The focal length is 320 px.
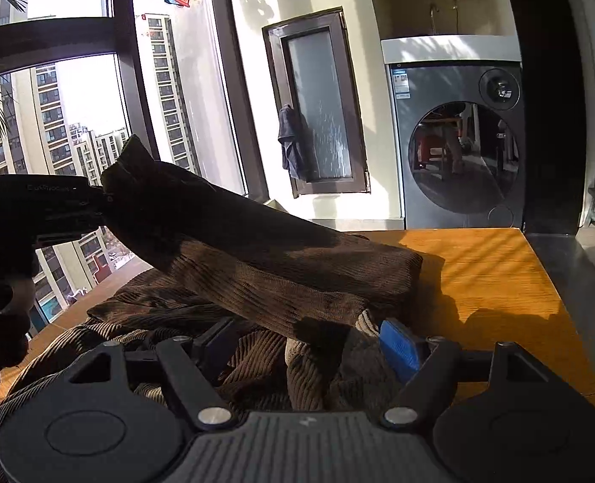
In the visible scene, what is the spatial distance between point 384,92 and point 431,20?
0.79 m

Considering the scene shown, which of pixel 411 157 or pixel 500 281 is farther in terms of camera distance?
pixel 411 157

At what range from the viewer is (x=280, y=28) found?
1.38 m

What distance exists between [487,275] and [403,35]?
6.109 feet

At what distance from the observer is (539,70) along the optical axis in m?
0.91

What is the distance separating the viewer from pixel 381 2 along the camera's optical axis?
4.129 ft

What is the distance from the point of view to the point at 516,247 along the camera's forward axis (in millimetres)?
304

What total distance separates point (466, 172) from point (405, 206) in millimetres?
342

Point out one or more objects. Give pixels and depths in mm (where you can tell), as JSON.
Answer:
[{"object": "counter", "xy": [495, 279], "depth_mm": 264}, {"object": "garment", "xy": [261, 258]}]

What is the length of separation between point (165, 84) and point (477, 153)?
4.696ft

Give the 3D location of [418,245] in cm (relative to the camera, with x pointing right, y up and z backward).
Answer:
(14.1, -0.4, -35.6)

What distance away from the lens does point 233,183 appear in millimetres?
1812

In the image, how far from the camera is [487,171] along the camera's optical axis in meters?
1.22

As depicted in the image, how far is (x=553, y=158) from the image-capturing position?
3.431ft

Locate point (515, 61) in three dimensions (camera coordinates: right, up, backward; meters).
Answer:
(0.923, 0.782, -0.962)

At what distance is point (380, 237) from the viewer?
390 millimetres

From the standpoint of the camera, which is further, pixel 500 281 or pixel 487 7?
pixel 487 7

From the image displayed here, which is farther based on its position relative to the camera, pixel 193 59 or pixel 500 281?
pixel 193 59
